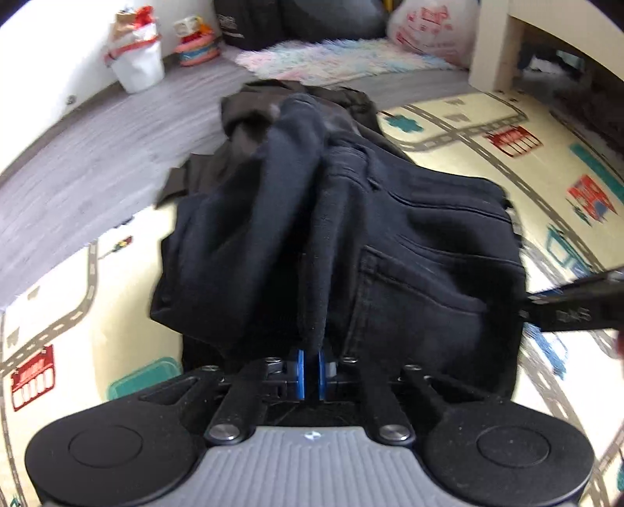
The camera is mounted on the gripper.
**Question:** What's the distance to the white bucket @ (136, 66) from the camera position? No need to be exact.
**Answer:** About 740 mm from the camera.

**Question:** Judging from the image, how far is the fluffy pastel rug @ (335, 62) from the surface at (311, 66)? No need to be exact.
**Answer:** Best guess: 71 mm.

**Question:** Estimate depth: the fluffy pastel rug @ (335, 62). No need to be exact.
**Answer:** I'd say 658 mm.

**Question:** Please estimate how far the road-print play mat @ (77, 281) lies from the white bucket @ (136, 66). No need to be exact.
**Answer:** It comes to 919 mm.

